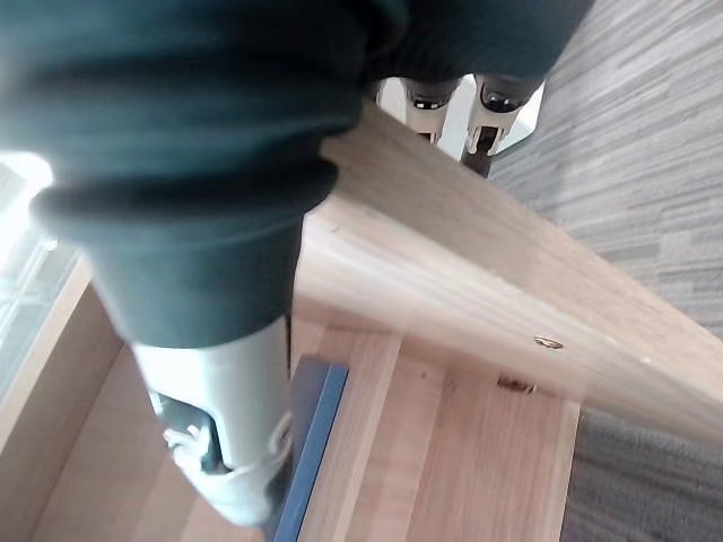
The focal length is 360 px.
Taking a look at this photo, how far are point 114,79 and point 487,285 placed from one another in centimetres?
10.2

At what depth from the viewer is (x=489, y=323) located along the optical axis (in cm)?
15.8

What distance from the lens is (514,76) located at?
0.082 m

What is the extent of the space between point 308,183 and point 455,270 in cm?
6.1

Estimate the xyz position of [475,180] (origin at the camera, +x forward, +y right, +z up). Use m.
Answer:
(0.099, 0.036, 0.030)

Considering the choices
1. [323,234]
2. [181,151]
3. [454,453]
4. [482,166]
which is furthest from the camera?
[454,453]

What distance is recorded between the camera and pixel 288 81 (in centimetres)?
4.9

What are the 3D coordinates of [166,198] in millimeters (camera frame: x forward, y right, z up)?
(52, -26, 13)

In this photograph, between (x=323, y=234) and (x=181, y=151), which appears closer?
(x=181, y=151)

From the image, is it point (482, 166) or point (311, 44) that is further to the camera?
point (482, 166)

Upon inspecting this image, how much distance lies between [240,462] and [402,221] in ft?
0.231

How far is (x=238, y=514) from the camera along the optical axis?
0.096 m

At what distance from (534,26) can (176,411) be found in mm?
106

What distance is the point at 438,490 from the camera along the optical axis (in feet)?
1.844

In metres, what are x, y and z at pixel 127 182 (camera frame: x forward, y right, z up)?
(0.051, -0.031, 0.015)

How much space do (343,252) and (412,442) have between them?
0.553 m

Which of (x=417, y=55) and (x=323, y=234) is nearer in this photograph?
(x=417, y=55)

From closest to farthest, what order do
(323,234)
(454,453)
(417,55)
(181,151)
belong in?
1. (181,151)
2. (417,55)
3. (323,234)
4. (454,453)

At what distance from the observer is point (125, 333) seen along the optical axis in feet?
0.230

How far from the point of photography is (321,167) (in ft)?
0.207

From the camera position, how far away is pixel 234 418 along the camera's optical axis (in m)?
0.079

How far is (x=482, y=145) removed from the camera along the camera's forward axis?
0.463 feet
